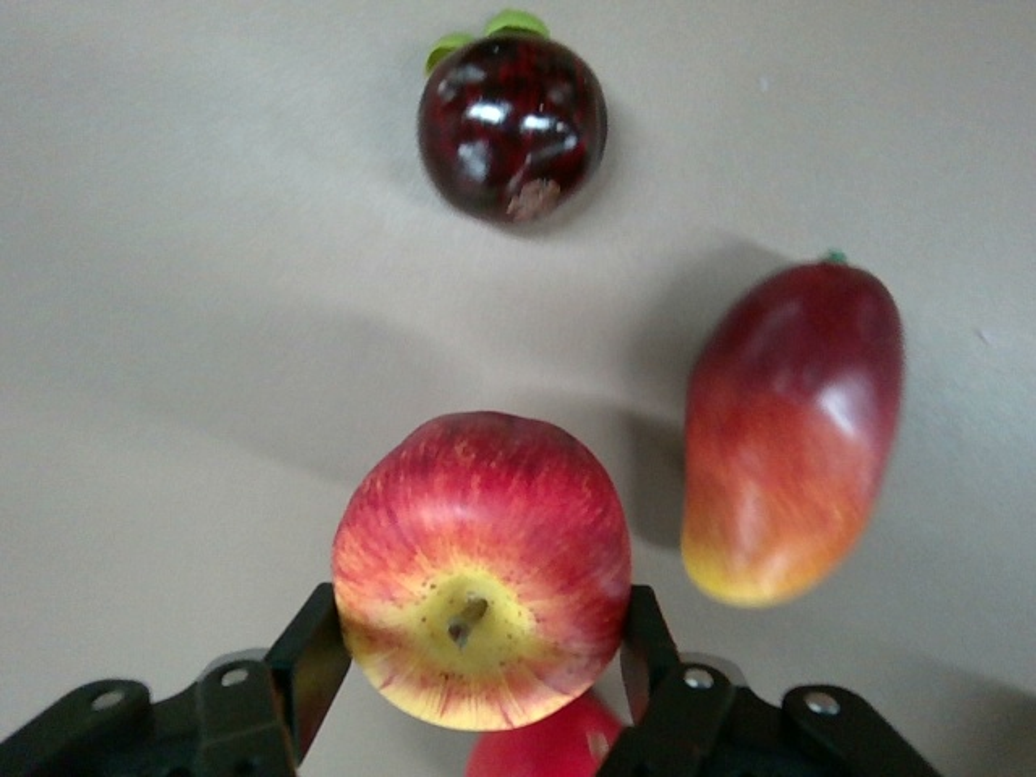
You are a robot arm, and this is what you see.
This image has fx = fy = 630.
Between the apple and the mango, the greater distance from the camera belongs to the mango.
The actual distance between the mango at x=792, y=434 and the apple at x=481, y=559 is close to one hundred ten millimetres.
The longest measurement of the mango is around one hundred thirteen millimetres.
